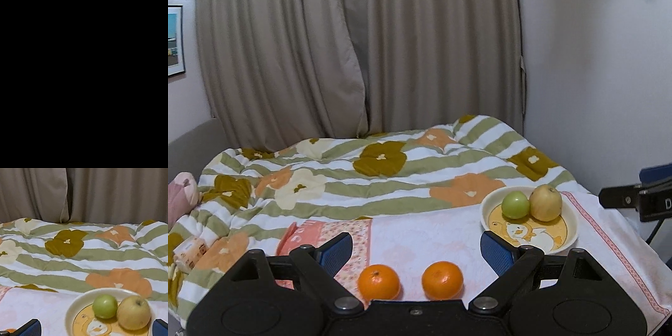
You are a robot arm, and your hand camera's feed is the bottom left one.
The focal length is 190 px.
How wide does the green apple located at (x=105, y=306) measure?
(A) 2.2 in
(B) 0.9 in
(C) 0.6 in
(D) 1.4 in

(A) 2.2 in

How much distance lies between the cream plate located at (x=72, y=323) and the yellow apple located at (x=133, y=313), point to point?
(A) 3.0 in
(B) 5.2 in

(B) 5.2 in

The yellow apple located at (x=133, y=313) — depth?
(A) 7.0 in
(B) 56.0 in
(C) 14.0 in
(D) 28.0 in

(C) 14.0 in

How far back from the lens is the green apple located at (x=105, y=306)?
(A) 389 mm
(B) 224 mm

(A) 389 mm

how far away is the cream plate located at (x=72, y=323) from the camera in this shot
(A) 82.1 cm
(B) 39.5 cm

(B) 39.5 cm

